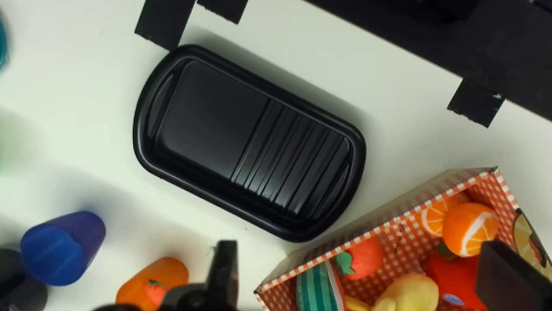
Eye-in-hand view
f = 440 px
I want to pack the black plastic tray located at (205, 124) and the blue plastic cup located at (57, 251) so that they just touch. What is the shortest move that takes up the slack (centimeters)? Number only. 9.8
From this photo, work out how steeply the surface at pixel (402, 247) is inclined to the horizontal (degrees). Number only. 1
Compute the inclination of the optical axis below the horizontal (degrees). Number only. 75
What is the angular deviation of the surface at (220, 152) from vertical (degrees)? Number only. 88
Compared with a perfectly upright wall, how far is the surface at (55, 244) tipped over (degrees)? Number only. 77
